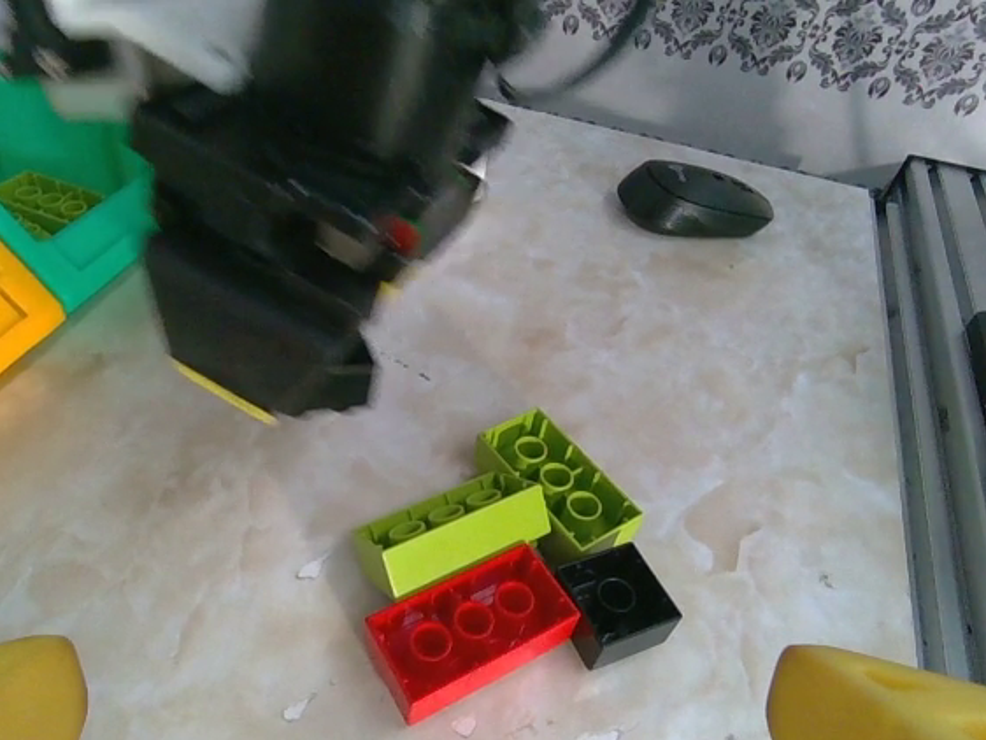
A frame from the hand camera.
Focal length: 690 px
the red plastic brick seen at (x=476, y=626) side-to-side offset relative to the gripper	Right by 17 mm
the lime green plastic brick seen at (x=593, y=516) forward distance from tips along the tool axis	145 mm
the lime green plastic brick seen at (x=593, y=516) horizontal offset from tool tip	Right by 62 mm
the red plastic brick seen at (x=476, y=626) along-axis offset from the fingertips	105 mm
